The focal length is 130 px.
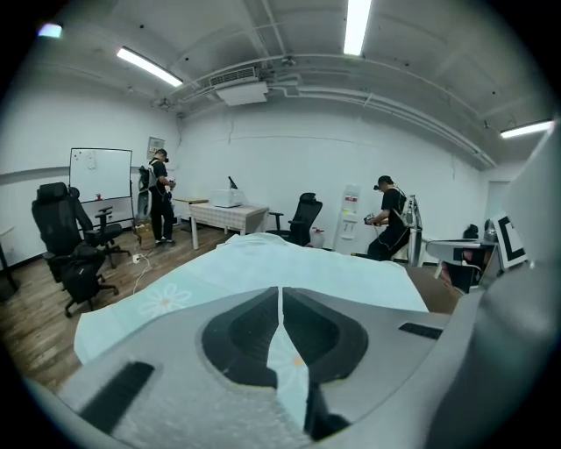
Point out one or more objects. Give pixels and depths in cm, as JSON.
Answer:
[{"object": "cloth", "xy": [255, 262], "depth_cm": 54.0}]

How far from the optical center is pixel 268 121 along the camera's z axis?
88.40 inches

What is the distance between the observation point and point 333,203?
2.26m

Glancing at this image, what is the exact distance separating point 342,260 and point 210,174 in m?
3.14

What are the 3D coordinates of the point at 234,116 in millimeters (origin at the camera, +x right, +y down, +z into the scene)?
(-989, -2322, 2367)

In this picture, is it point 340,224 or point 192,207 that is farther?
point 340,224

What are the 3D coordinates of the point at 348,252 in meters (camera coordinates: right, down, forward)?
(1.220, 0.535, 2.172)

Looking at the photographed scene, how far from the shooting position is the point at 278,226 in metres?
2.08

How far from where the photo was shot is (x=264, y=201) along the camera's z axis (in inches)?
101.26

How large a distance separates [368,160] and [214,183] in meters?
3.16

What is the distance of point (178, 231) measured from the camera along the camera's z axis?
2584 mm

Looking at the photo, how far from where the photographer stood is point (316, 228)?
7.189ft

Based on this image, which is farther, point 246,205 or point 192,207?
point 246,205

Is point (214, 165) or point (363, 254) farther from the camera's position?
point (214, 165)

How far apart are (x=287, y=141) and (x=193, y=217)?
2091mm

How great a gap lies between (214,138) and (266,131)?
1.27 meters

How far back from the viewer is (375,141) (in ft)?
6.07

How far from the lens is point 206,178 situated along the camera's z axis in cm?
280.2
